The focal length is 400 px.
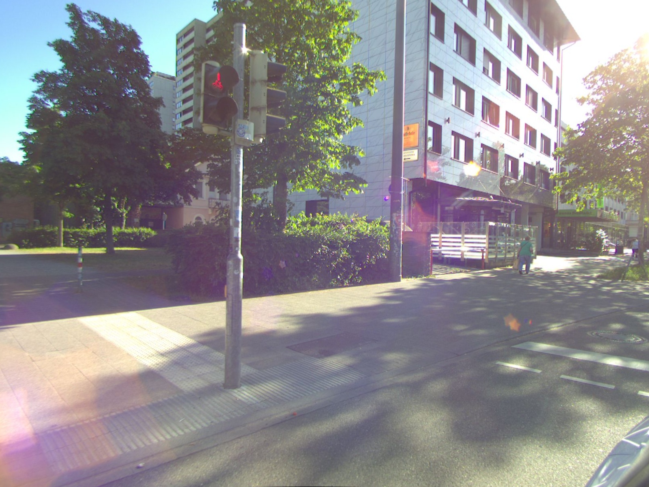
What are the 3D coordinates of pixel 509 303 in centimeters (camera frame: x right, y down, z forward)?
(407, 128, 906)

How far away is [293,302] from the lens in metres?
8.33

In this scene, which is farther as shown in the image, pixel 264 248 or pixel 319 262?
pixel 319 262

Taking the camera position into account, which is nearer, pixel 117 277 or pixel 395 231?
pixel 117 277

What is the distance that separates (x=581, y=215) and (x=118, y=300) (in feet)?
155

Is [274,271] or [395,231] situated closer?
[274,271]

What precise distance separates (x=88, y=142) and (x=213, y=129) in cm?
1505

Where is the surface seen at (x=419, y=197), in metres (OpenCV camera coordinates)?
(5.95, -2.81, 25.53)

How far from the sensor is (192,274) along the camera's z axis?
854 cm

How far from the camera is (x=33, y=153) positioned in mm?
16572

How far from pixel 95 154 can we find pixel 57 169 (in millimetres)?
3408

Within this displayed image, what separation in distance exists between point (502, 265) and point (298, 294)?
13946 millimetres

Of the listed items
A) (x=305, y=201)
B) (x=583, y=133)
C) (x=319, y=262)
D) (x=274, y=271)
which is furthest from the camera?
(x=305, y=201)

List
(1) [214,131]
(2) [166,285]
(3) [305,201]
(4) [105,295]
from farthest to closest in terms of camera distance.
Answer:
(3) [305,201], (2) [166,285], (4) [105,295], (1) [214,131]

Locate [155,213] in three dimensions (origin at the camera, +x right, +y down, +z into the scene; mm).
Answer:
(-19208, -3274, 45065)

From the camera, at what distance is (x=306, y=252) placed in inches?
412

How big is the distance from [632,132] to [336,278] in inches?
619

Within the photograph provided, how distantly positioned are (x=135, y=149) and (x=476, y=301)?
621 inches

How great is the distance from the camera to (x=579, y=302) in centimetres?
946

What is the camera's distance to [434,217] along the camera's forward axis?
2506 cm

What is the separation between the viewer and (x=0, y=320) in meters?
5.83

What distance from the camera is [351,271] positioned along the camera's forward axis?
12.1 meters

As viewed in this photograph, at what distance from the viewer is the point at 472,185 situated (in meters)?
25.3
